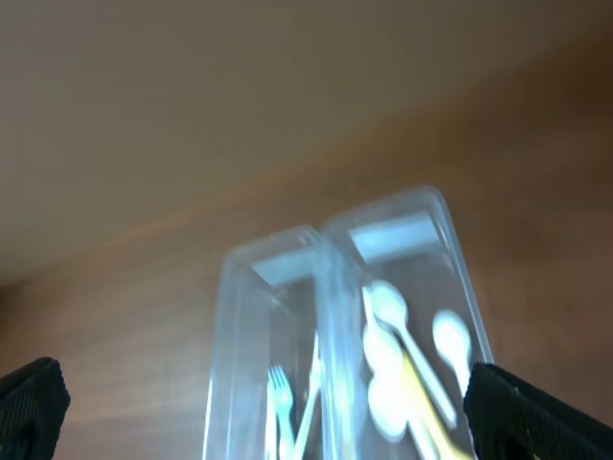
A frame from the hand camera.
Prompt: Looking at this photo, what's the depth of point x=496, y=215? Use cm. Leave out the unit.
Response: 48.9

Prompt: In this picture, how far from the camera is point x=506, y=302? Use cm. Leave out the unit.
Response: 43.4

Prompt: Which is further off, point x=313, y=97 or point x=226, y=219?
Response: point x=226, y=219

